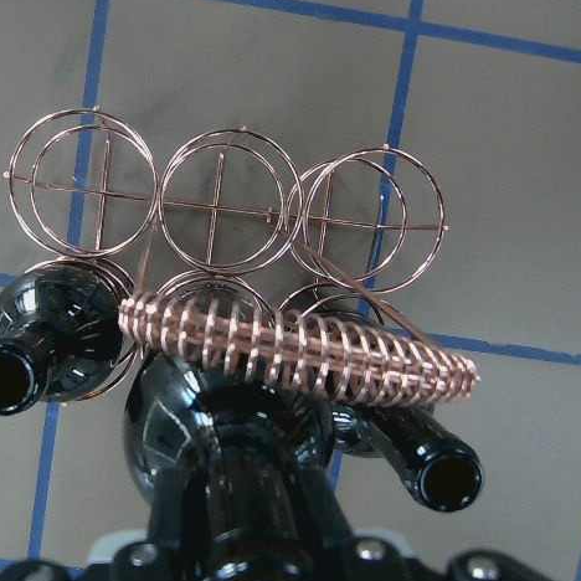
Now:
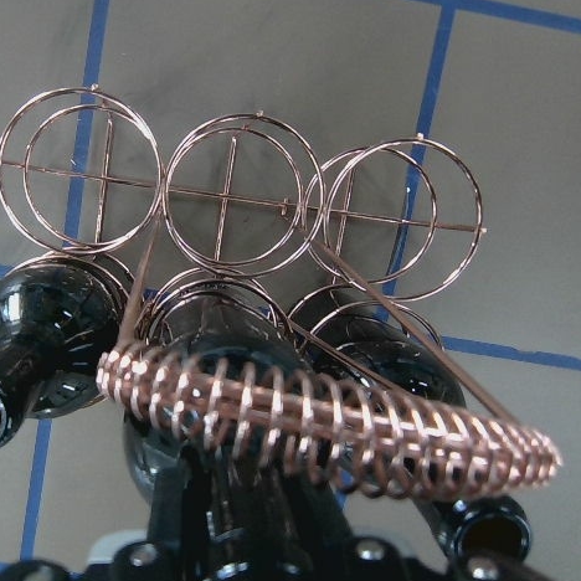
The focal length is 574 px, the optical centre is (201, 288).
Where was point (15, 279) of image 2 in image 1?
[28, 279]
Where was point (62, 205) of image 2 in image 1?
[65, 218]
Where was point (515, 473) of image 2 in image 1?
[441, 385]
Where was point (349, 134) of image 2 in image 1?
[325, 148]
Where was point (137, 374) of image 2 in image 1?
[149, 314]
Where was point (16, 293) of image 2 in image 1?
[30, 289]
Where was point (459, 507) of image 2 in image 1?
[421, 451]
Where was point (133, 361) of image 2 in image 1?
[146, 304]
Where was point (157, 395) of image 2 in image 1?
[165, 328]
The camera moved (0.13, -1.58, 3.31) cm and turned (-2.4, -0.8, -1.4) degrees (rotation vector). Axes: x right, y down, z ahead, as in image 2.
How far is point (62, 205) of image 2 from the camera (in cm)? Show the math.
In image 1: (65, 218)
Lens distortion: small
With the camera's turn undone = (65, 218) rotated by (2.4, 0.8, 1.4) degrees = (75, 191)
Shift in y = 191 - 205 = -14 px
Pixels from centre = 191 - 288 = -97 px
Depth = (focal length * move down - pixels from centre * move ahead) / shift = (574 * (-1.58) - (-97) * 3.31) / (-14) = (-906.92 - (-321.07)) / (-14) = -585.85 / (-14) = 41.8 cm
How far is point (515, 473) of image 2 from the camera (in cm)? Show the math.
In image 1: (441, 385)
Lens distortion: small
With the camera's turn undone = (441, 385) rotated by (2.4, 0.8, 1.4) degrees = (447, 367)
Shift in y = 367 - 473 = -106 px
Pixels from centre = 367 - 288 = 79 px
Depth = (focal length * move down - pixels from centre * move ahead) / shift = (574 * (-1.58) - 79 * 3.31) / (-106) = (-906.92 - 261.49) / (-106) = -1168.41 / (-106) = 11.0 cm
